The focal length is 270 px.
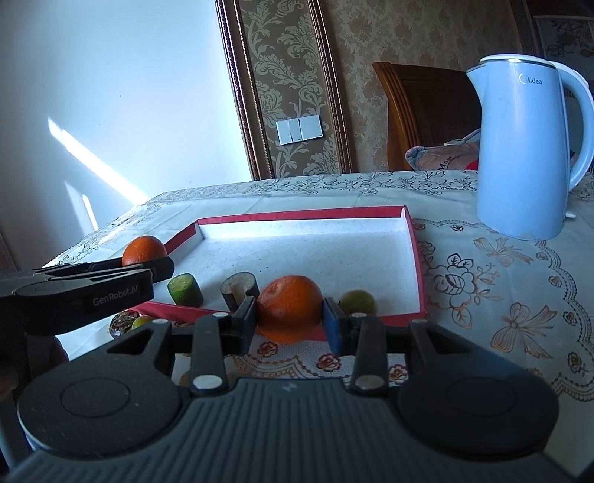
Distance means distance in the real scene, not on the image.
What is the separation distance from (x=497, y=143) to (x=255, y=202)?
44.5cm

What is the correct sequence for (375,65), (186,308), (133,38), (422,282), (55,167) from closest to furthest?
(422,282) → (186,308) → (133,38) → (55,167) → (375,65)

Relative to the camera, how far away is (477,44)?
47.12 inches

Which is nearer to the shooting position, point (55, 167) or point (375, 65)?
point (55, 167)

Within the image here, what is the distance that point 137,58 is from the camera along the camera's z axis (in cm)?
76.5

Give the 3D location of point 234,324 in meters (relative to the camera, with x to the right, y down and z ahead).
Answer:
(-0.020, 0.034, 0.100)

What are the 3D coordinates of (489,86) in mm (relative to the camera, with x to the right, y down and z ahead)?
(253, -187, 240)

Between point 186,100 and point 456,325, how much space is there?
1030 millimetres

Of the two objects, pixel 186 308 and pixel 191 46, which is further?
pixel 191 46

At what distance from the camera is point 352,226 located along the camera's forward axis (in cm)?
35.1

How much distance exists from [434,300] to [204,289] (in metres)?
0.246

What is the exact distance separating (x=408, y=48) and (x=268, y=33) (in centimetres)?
75.1

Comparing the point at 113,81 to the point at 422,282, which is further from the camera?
the point at 113,81

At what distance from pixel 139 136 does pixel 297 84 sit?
0.625m

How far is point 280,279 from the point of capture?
0.141 metres

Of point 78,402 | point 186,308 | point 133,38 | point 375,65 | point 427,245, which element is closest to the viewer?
point 78,402

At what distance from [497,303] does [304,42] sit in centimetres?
106.9

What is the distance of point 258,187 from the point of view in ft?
2.225

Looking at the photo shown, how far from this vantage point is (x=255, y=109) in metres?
0.910

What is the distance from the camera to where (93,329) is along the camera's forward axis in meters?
0.261

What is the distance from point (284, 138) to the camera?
3.233ft

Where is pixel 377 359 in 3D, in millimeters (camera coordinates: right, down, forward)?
(24, 33, 66)

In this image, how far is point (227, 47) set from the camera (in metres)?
0.795
